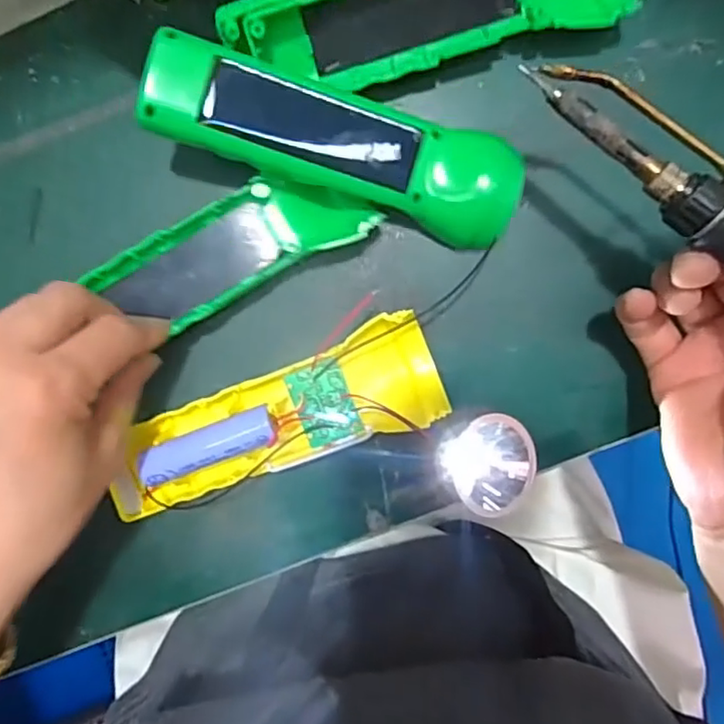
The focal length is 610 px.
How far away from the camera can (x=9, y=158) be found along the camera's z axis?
29.3 centimetres

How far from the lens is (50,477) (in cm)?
21.4

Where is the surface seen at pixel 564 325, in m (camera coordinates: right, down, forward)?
(0.094, -0.018, 0.298)

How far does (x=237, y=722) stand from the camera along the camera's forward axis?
0.860 ft

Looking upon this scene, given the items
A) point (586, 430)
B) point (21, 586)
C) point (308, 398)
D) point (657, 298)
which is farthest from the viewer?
point (586, 430)

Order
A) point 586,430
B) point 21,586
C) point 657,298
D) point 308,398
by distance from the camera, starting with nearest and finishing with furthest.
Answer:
point 21,586
point 657,298
point 308,398
point 586,430

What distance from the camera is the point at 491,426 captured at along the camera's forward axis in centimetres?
28.4

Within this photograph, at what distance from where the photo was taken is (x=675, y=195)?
0.21 metres

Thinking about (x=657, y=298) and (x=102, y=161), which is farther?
(x=102, y=161)

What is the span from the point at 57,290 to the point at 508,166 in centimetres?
19.5

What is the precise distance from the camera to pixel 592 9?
0.27 metres

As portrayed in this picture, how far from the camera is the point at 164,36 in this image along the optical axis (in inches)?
9.33

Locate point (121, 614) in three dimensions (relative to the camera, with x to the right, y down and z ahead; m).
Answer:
(-0.124, 0.128, 0.311)

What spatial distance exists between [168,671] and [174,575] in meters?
0.10

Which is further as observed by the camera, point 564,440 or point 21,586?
point 564,440

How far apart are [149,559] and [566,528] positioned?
0.27m

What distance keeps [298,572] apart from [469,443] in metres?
0.16

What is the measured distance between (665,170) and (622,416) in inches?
5.04

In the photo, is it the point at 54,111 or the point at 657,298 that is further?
the point at 54,111

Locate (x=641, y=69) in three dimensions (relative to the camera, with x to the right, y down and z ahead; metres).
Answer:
(0.129, -0.138, 0.292)

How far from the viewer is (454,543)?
38.4cm

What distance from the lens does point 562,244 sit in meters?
0.29

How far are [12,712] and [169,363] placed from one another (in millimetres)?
428
